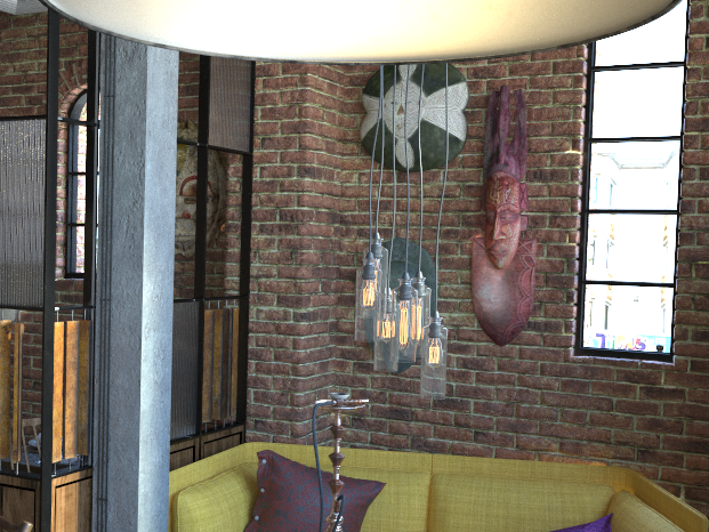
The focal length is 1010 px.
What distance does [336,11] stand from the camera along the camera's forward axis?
1105mm

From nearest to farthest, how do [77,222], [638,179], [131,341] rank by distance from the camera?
[131,341] < [638,179] < [77,222]

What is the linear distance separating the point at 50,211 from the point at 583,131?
235 centimetres

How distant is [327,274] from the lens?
15.7 feet

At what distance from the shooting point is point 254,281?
4.67 metres

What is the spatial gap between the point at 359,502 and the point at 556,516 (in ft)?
2.66

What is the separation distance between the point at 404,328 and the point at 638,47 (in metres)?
2.12

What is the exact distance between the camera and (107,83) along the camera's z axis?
360 centimetres

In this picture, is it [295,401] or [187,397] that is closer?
[187,397]

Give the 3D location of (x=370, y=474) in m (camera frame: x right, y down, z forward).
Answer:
(0.07, 0.91, 4.39)

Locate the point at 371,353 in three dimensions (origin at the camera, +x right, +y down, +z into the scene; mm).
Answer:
(80, 420, 4840)

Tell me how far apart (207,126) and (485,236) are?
1.32m

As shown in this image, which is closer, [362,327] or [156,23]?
[156,23]

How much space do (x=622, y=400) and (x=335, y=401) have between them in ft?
5.92

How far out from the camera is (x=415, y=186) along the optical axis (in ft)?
15.6

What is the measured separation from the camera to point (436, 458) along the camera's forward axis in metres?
4.46

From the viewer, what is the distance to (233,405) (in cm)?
462

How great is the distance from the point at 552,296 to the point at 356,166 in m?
1.11

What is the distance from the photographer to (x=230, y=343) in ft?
14.9

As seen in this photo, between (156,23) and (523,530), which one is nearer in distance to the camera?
(156,23)

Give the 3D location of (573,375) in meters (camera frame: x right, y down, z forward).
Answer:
(0.95, 0.47, 4.45)

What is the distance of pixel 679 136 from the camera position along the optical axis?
4.36 m

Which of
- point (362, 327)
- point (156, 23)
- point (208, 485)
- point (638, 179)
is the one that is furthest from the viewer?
point (638, 179)
